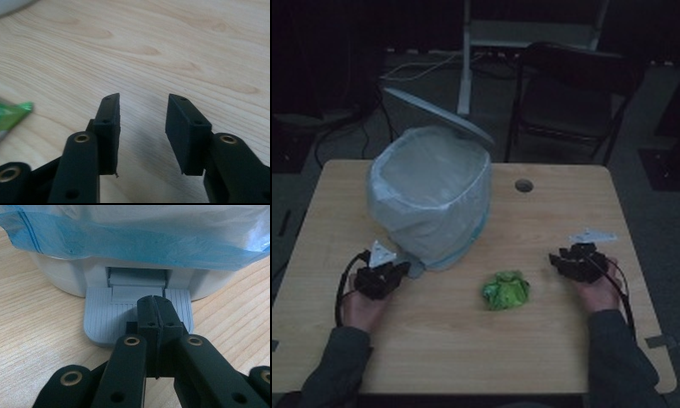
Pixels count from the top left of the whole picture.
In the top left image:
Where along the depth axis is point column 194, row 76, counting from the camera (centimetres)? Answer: 15.2 cm
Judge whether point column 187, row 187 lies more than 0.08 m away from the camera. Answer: yes
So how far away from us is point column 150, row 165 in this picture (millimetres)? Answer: 117 mm
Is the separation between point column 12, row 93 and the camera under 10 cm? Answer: no
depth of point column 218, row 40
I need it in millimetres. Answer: 173 mm
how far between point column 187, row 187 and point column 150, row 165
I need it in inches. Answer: 1.0 in
